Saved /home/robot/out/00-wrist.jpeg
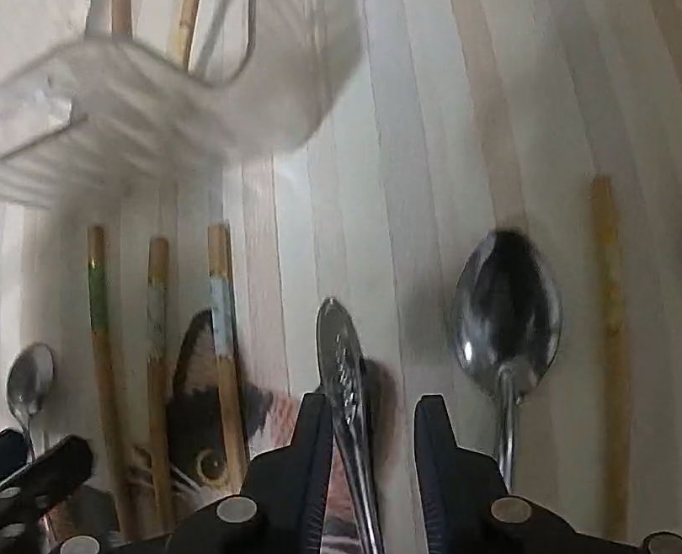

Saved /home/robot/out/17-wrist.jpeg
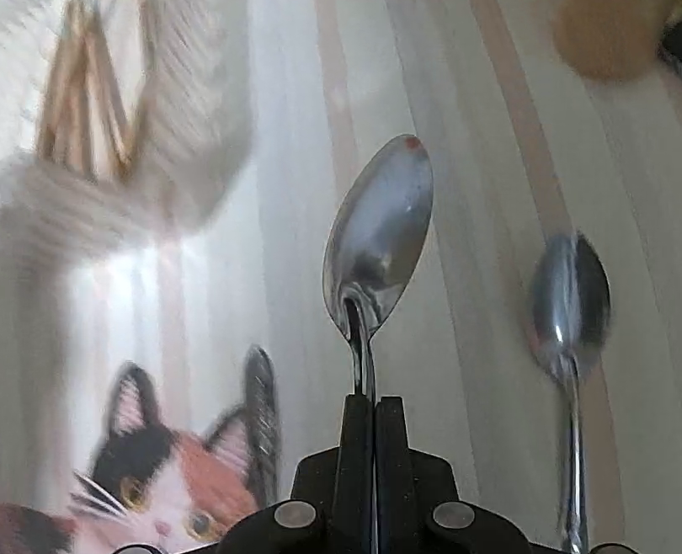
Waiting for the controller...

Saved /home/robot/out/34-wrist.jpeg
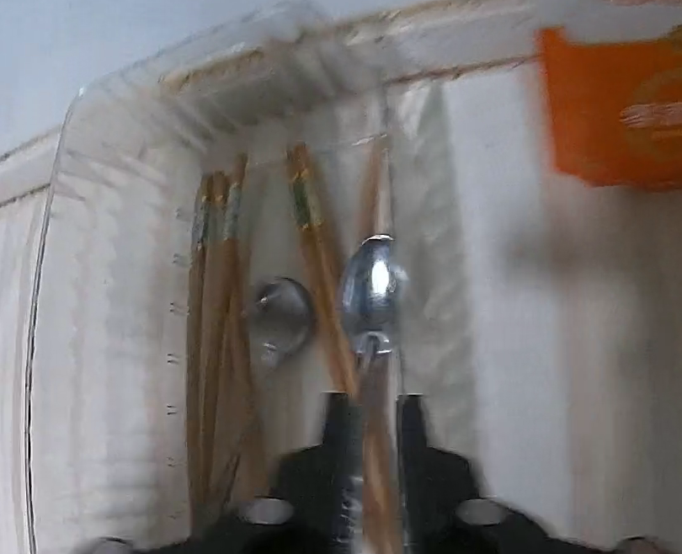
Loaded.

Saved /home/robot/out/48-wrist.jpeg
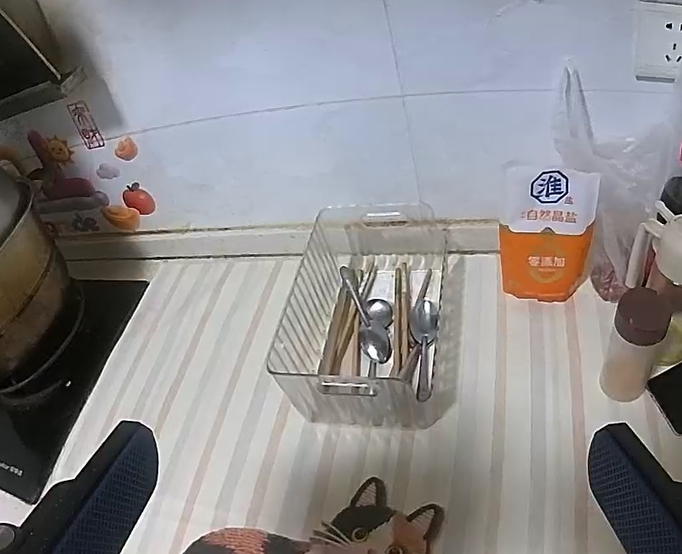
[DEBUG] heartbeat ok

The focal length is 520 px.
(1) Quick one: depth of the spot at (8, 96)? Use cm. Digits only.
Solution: 55
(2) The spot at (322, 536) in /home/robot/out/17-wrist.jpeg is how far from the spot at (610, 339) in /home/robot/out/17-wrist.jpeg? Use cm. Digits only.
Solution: 16
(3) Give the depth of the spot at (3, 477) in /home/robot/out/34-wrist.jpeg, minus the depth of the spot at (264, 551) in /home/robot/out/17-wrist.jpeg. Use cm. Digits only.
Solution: 27
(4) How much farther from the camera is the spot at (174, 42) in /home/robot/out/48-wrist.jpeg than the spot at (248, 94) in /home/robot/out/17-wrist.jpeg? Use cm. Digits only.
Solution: 30
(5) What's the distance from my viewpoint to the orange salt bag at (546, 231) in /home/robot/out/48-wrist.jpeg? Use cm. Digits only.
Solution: 54
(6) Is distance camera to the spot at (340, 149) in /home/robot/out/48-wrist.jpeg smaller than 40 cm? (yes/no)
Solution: no
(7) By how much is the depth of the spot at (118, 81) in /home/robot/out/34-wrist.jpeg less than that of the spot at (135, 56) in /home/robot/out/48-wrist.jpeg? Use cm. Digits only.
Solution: 30
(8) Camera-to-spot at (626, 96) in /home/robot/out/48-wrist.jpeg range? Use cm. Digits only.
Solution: 48
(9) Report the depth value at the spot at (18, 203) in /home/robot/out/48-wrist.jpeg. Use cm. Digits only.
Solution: 59
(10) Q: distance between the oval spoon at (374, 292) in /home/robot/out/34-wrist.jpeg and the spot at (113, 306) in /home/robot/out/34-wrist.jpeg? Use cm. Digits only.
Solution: 18
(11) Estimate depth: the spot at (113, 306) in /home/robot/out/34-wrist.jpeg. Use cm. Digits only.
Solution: 32
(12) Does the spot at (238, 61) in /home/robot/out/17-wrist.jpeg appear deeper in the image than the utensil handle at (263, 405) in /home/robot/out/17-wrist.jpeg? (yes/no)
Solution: yes
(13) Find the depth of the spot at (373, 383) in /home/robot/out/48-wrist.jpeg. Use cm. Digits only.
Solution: 46
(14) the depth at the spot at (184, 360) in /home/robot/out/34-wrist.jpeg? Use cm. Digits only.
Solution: 29
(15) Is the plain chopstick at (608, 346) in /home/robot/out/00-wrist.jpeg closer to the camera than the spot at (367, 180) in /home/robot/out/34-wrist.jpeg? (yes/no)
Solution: yes
